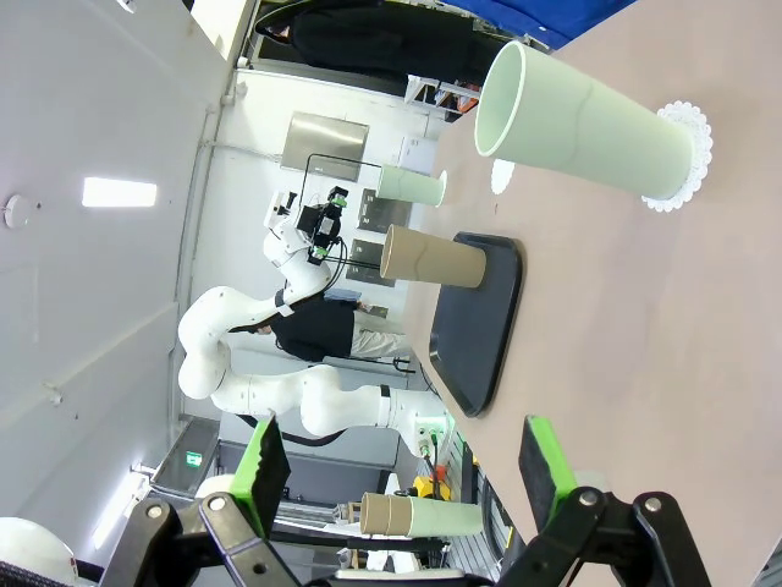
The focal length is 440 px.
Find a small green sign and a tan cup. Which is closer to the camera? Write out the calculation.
Small green sign: pixel (193, 459), depth ≈ 437.0 cm
Tan cup: pixel (417, 256), depth ≈ 66.6 cm
Comparison: 66.6 < 437.0
Closer: tan cup
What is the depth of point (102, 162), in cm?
216.9
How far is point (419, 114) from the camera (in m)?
4.326
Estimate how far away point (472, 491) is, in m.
0.902
